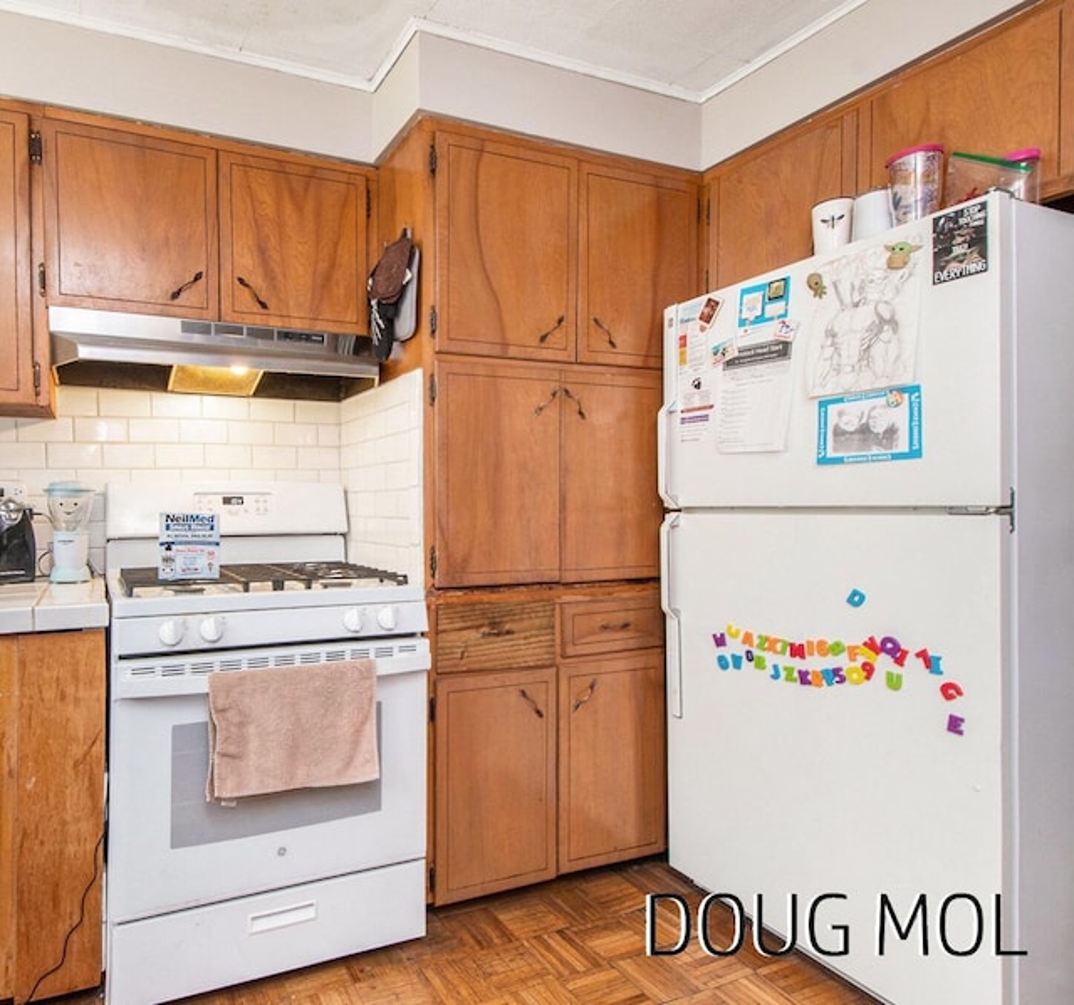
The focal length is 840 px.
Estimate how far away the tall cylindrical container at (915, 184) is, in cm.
189.3
